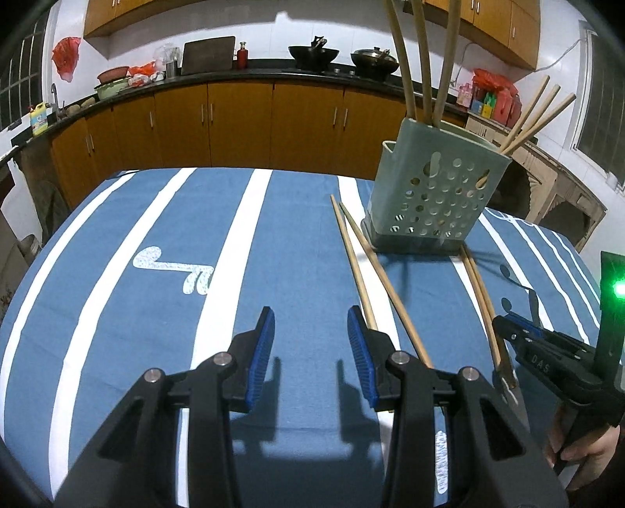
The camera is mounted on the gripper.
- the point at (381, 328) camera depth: 0.19 m.
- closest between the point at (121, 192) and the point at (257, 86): The point at (121, 192).
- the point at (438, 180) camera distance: 0.19 m.
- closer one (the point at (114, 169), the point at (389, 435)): The point at (389, 435).
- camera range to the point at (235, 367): 0.07 m.
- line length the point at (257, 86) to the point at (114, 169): 1.15 m.
